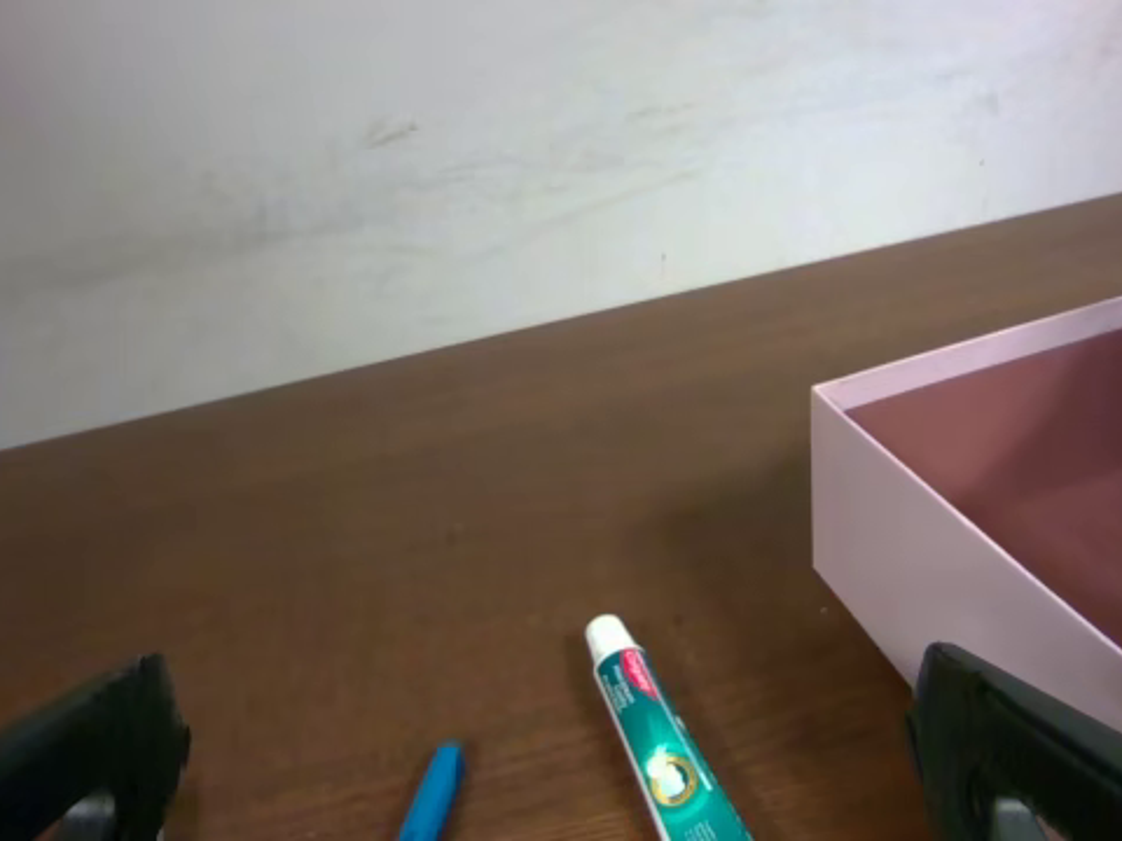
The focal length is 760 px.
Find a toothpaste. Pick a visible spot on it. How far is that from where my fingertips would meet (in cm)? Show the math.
Where the fingertips would meet: pixel (544, 691), depth ≈ 9.5 cm
Toothpaste: pixel (672, 755), depth ≈ 24.8 cm
Forward = object depth − fingertip depth = 24.8 − 9.5 = 15.3 cm
Right of the fingertips ≈ 4.0 cm
Down from the fingertips ≈ 7.5 cm
Total distance = √(forward² + right² + down²) = √(15.3² + 4.0² + 7.5²) = 17.5 cm
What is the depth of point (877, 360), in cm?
47.3
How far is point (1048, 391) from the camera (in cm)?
30.9
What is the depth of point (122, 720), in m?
0.083
